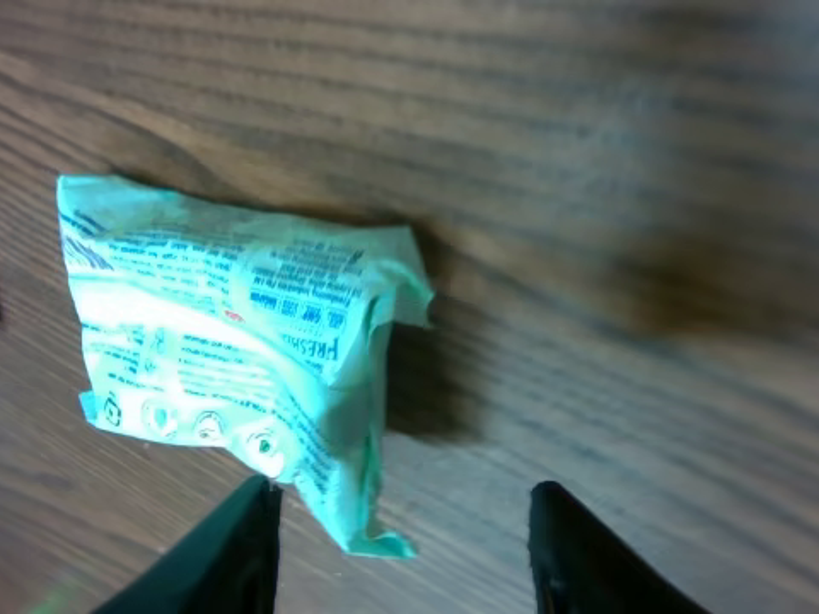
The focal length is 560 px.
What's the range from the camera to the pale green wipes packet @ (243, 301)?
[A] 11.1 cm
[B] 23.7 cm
A
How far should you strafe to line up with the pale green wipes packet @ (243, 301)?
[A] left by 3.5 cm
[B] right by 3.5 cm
A
